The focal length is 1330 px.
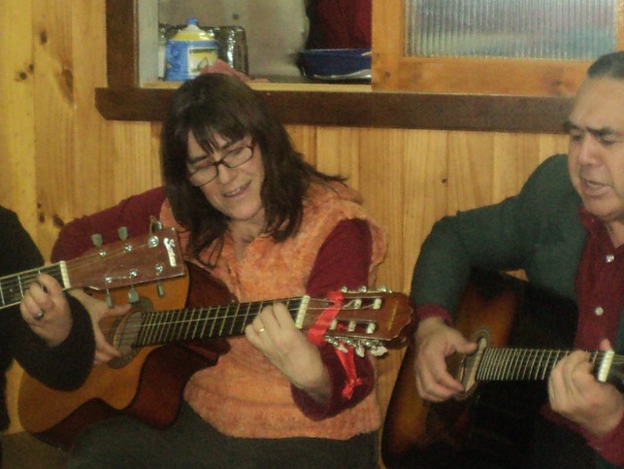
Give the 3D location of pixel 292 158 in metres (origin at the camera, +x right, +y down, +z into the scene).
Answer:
(-0.03, -0.13, 2.34)

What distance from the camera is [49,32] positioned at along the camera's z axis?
273 cm

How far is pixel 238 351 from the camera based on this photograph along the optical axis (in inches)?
92.2

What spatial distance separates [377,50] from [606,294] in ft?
2.23

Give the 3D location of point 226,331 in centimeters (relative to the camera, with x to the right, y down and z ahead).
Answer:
(-14, 16, 221)

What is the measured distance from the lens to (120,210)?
249 cm

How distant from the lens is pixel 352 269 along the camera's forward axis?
226 centimetres

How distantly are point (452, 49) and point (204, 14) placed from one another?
1229 millimetres

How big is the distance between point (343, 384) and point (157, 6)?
1.24m

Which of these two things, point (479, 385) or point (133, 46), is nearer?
point (479, 385)

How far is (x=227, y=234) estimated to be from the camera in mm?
2360

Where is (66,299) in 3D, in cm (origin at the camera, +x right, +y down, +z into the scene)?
(-41, 11, 220)

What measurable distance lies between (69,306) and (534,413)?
0.79 metres

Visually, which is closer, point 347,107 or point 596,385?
point 596,385

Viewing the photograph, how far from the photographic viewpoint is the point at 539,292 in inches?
87.2

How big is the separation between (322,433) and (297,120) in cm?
63

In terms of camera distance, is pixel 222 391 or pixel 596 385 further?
pixel 222 391

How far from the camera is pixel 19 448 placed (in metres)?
2.65

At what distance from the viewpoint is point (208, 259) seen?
2354 mm

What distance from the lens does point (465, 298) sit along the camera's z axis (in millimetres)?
2275

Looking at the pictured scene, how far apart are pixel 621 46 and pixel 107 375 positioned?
1075 millimetres
